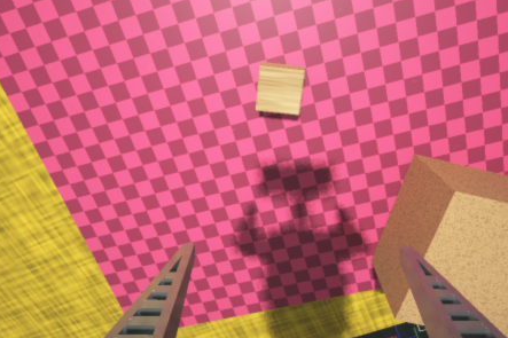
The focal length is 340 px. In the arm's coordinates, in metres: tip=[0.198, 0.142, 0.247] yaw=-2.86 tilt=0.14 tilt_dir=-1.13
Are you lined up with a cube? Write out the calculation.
Cube: pixel (280, 88)
Where the gripper would land: (286, 113)
Gap right in the picture ≈ -0.007 m
Gap up in the picture ≈ 0.028 m
Picture right, in the arm's axes = (cos(yaw), sin(yaw)) = (cos(-2.86), sin(-2.86)) = (-0.961, -0.278)
Picture up, in the arm's axes = (-sin(yaw), cos(yaw)) = (0.278, -0.961)
Move = gap right · picture right + gap up · picture up = -0.007 · (-0.961, -0.278) + 0.028 · (0.278, -0.961) = (0.015, -0.025) m
Target = tip + move = (0.198, 0.142) + (0.015, -0.025) = (0.213, 0.117) m
Length of the move = √(0.015² + (-0.025)²) = 0.029 m
Lined up (within 0.02 m)? 0.029 ≥ 0.02, so no
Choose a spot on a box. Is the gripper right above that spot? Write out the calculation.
Box: pixel (484, 243)
Where the gripper would land: (286, 113)
Gap right in the picture ≈ 0.153 m
Gap up in the picture ≈ -0.080 m
Picture right, in the arm's axes = (cos(yaw), sin(yaw)) = (cos(-2.86), sin(-2.86)) = (-0.961, -0.278)
Picture up, in the arm's axes = (-sin(yaw), cos(yaw)) = (0.278, -0.961)
Move = gap right · picture right + gap up · picture up = 0.153 · (-0.961, -0.278) + (-0.080) · (0.278, -0.961) = (-0.169, 0.034) m
Target = tip + move = (0.198, 0.142) + (-0.169, 0.034) = (0.029, 0.176) m
Length of the move = √((-0.169)² + 0.034²) = 0.172 m
Lined up (within 0.02 m)? 0.172 ≥ 0.02, so no
